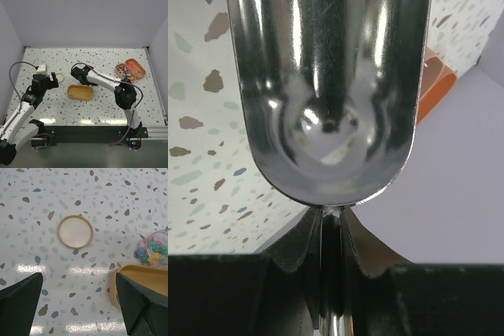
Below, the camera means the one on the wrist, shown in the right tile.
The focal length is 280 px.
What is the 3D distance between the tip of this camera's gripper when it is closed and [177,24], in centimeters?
13.0

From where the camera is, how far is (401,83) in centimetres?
10.3

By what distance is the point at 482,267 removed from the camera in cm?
3.3

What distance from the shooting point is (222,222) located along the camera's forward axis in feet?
1.235

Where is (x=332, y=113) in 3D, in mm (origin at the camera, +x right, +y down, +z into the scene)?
(-1, -21, 106)

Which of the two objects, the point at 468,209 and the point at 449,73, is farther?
the point at 468,209

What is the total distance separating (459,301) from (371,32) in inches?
3.45

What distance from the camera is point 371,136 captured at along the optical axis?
109mm

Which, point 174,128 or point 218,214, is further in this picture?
point 218,214

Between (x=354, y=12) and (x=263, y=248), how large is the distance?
606 millimetres

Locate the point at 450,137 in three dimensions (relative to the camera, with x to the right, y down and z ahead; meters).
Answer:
(0.264, -0.070, 0.634)

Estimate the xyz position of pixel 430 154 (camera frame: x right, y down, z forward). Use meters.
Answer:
(0.216, -0.031, 0.630)

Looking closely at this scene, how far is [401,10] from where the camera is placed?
91 millimetres

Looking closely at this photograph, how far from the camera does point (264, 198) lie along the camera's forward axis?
0.412 meters

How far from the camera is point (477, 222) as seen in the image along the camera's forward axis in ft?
1.905

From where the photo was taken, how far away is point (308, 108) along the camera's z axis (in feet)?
0.346

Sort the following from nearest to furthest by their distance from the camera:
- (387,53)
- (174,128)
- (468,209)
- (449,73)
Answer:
(387,53)
(174,128)
(449,73)
(468,209)

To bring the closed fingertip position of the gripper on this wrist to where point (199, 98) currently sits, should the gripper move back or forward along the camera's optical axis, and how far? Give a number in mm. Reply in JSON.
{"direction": "forward", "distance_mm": 48}

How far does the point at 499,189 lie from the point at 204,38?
61.9cm

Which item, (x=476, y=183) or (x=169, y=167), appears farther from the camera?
(x=476, y=183)

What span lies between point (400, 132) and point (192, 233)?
0.330 m

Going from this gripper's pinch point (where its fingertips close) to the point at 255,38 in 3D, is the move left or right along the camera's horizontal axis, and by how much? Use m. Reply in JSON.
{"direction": "left", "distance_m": 0.025}

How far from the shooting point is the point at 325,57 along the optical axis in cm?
9.7

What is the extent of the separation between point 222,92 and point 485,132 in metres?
0.598

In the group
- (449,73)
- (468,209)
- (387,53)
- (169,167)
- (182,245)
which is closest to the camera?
(387,53)

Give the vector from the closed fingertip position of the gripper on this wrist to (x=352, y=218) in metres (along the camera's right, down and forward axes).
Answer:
(0.010, 0.001, -0.036)

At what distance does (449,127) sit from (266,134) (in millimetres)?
613
